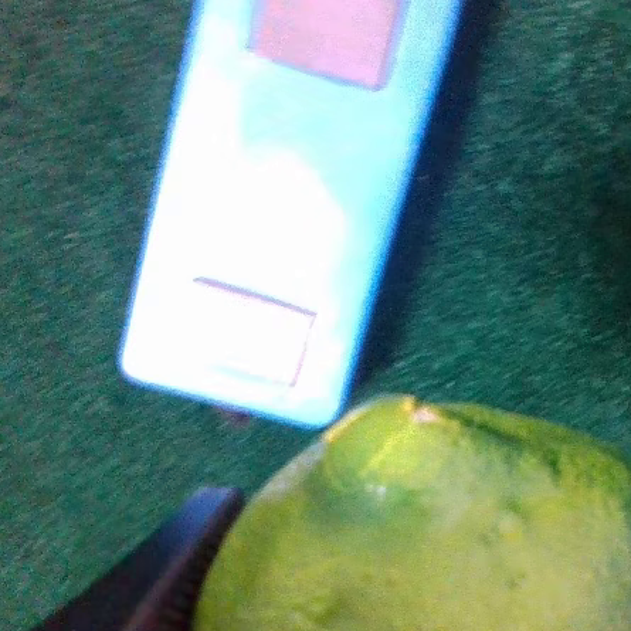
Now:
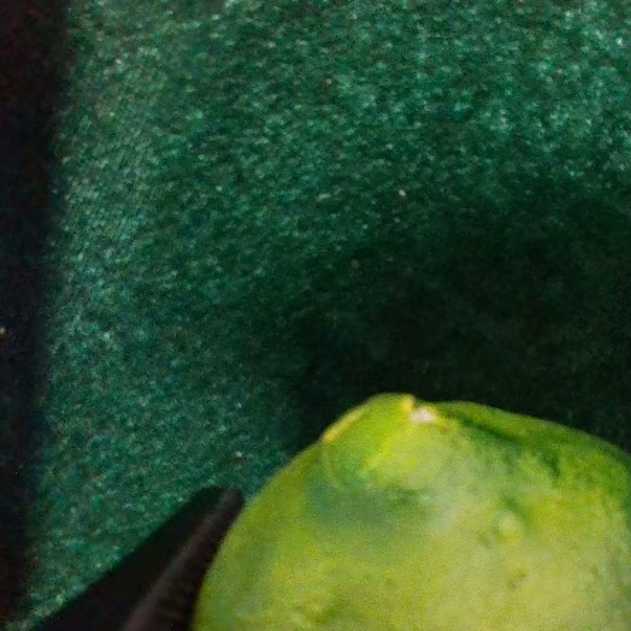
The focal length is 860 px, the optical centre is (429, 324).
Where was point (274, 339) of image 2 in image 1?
[577, 198]
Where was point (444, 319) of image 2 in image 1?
out of view
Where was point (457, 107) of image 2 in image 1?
out of view
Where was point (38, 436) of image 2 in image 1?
[422, 247]
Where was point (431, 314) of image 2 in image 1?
out of view
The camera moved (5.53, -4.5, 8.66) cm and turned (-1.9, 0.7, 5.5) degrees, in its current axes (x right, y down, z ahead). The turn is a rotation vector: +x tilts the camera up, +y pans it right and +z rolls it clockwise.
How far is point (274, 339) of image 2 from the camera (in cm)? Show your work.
Same point in image 1: (577, 198)
Lens distortion: small
Without the rotation = (577, 198) rotated by (1.9, -0.7, -5.5) degrees = (553, 156)
Parallax in x = 553 - 274 = 279 px
Pixels from centre = 553 - 429 = 124 px
Depth = (focal length · move right - pixels from centre · move ahead) / parallax = (860 · 5.53 - 124 · 8.66) / 279 = (4755.8 - 1073.84) / 279 = 3681.96 / 279 = 13.2 cm
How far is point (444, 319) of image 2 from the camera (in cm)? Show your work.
Same point in image 1: out of view, so can't triangulate
Depth ≈ 13.1 cm
